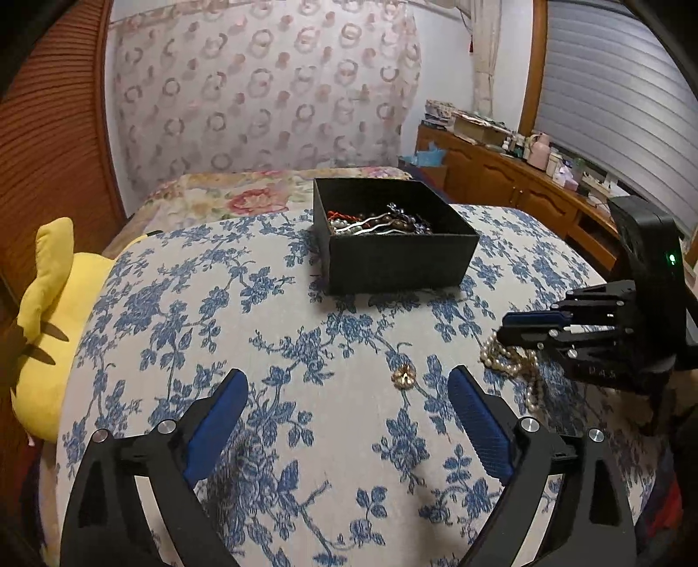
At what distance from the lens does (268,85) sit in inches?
54.29

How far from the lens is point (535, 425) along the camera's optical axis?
6.1cm

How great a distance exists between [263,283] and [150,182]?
211.4 cm

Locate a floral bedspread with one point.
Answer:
[244,196]

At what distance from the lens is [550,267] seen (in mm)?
293

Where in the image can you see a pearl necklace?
(515, 364)

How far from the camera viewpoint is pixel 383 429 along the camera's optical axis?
0.14 metres

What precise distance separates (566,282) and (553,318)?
0.561 feet

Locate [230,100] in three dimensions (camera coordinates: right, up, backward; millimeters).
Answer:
(-821, 1362, -1355)

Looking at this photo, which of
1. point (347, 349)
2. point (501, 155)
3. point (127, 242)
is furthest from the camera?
point (501, 155)

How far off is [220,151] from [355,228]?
75.03 inches

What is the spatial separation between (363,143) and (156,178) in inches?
64.87

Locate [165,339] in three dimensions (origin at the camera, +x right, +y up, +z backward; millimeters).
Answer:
(-140, -33, -169)

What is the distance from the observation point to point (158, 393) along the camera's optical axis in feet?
0.46

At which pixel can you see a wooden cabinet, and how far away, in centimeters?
[523, 183], 116.9 centimeters

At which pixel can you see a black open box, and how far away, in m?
[392, 257], 0.202 m

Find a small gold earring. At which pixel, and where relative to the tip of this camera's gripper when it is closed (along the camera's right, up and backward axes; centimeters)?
(403, 377), offset (3.6, -1.8, -3.7)

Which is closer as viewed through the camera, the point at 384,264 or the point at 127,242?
the point at 384,264

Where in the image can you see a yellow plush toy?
[47, 314]

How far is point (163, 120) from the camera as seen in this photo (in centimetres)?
124.3

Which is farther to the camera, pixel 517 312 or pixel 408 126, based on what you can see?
pixel 408 126

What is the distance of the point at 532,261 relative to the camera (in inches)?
11.66

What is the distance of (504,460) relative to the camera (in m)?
0.06
